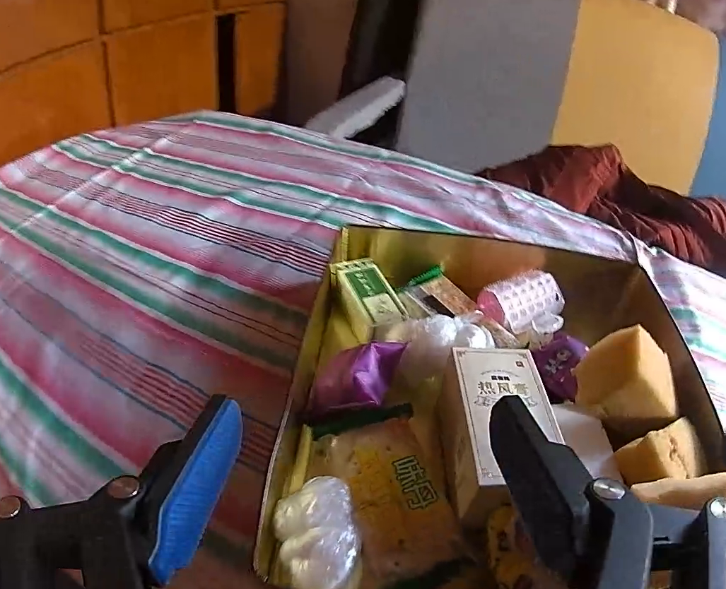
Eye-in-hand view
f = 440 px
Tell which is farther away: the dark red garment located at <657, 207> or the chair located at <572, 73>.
chair
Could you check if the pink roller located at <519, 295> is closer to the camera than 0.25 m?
nope
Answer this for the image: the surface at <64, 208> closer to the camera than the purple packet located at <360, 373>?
nope
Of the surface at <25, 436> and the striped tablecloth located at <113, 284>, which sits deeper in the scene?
striped tablecloth located at <113, 284>
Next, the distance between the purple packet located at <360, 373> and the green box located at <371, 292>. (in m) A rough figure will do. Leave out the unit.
0.09
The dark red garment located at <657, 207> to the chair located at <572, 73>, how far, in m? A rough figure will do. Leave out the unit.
0.46
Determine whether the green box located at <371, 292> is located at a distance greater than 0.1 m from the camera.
yep
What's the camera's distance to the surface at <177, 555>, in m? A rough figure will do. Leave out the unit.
0.07
